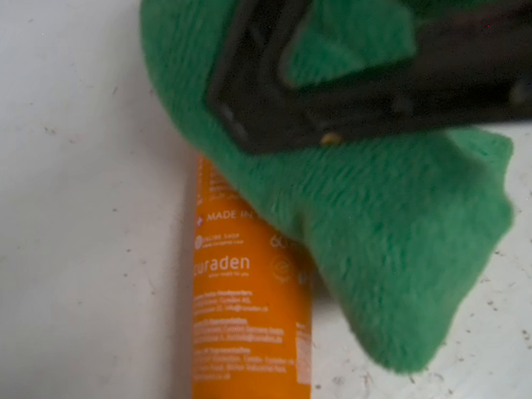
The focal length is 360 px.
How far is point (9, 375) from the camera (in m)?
0.099
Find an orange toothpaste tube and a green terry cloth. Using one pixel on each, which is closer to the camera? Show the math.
Orange toothpaste tube: at (250, 296), depth ≈ 8.9 cm
Green terry cloth: at (395, 208), depth ≈ 6.6 cm
Comparison: 6.6 < 8.9
Closer: green terry cloth
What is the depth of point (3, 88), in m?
0.121
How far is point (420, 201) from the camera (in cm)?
6.4
